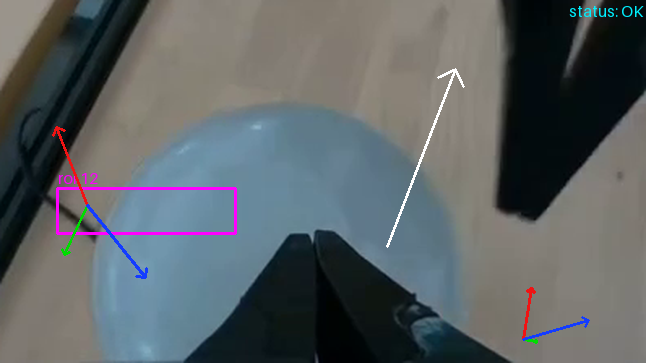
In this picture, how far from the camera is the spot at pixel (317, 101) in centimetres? Approximately 35.1 cm
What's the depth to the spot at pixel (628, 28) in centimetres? Approximately 12.3 cm
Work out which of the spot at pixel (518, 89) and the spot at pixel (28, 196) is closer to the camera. The spot at pixel (518, 89)
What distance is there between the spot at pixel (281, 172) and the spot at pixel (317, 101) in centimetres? Approximately 20.0 cm
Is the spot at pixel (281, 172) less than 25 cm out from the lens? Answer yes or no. Yes
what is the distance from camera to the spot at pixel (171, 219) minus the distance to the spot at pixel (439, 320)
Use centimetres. Approximately 8.2 cm
